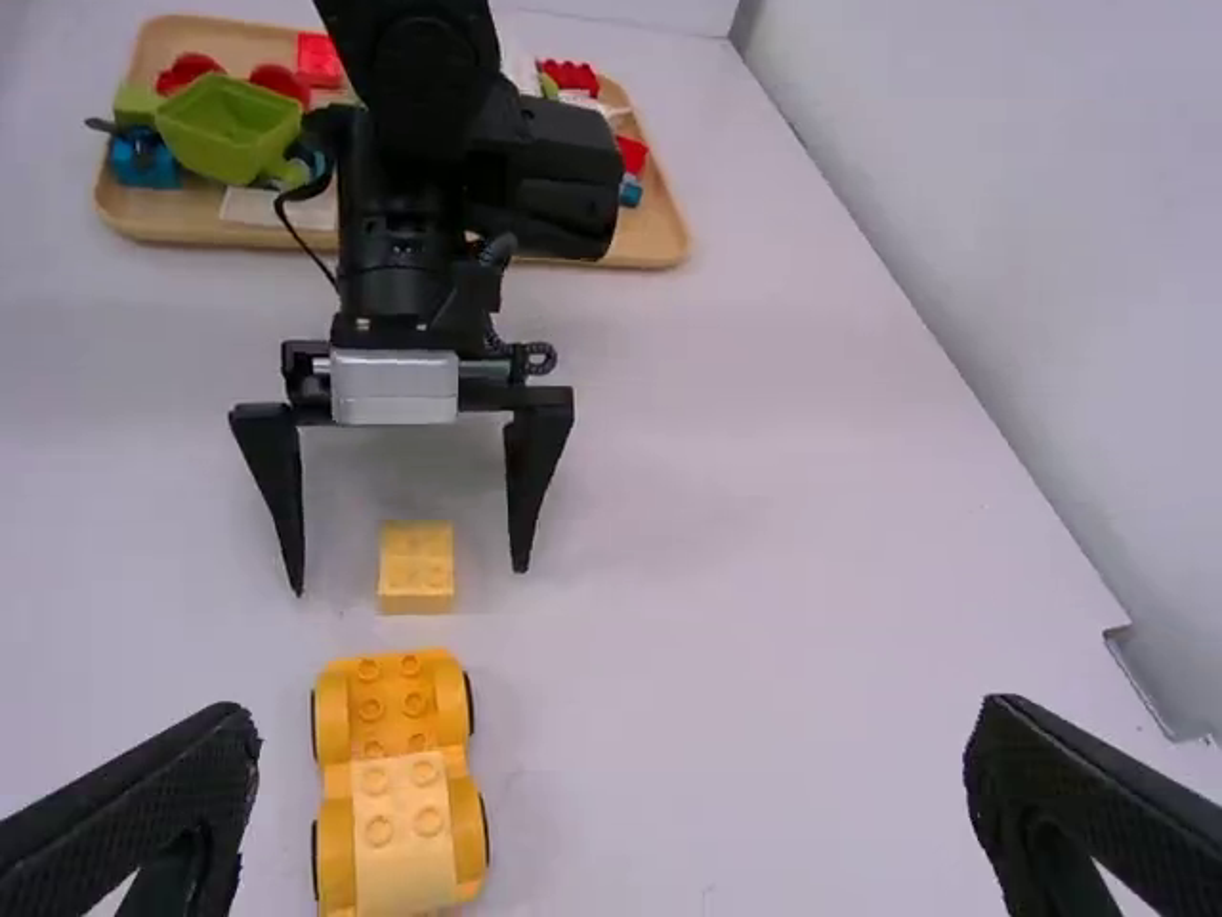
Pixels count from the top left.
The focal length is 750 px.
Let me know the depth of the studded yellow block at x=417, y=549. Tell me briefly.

The estimated depth of the studded yellow block at x=417, y=549 from the camera is 13.3 inches.

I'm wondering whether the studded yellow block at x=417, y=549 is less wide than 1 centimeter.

No.

